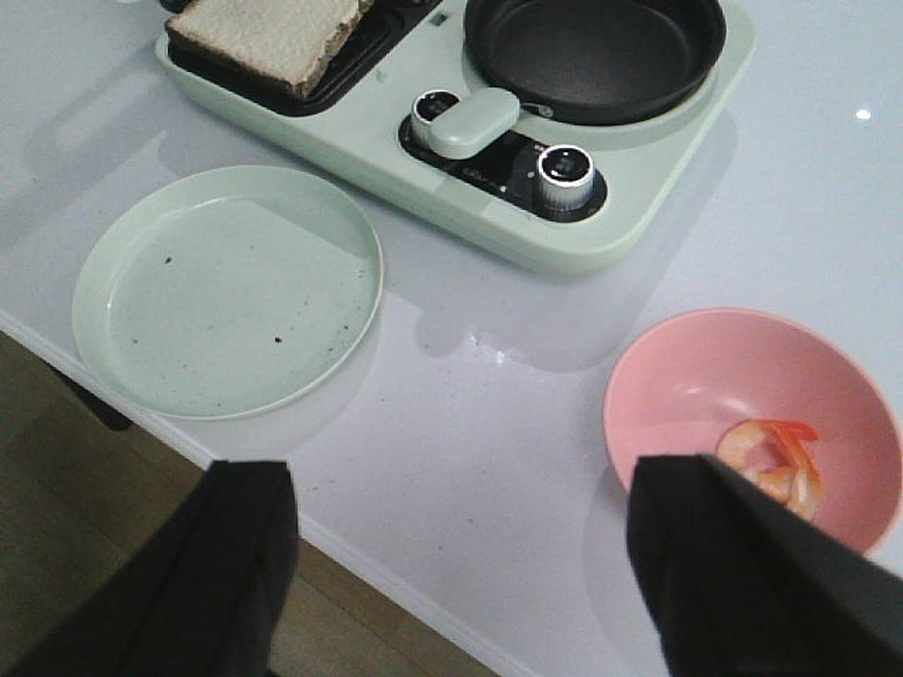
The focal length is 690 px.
Camera distance of the round pale green plate? -> 44 centimeters
Judging by the image, how wide do you think the round pale green plate is? -> 18 centimeters
